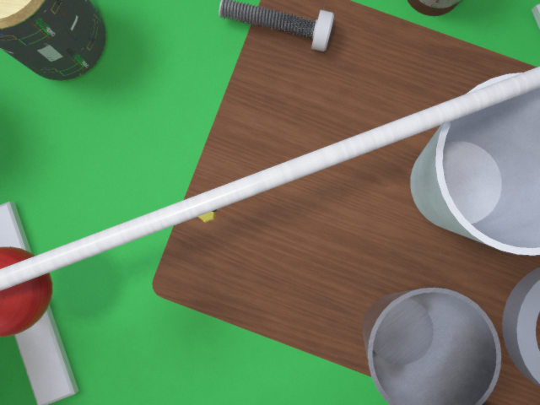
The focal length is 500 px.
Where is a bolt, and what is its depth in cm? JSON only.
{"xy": [280, 21], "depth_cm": 39.9}
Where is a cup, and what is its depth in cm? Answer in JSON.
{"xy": [431, 348], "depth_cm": 39.3}
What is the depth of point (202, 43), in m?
0.42
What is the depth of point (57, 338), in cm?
39.4
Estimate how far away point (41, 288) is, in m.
0.23
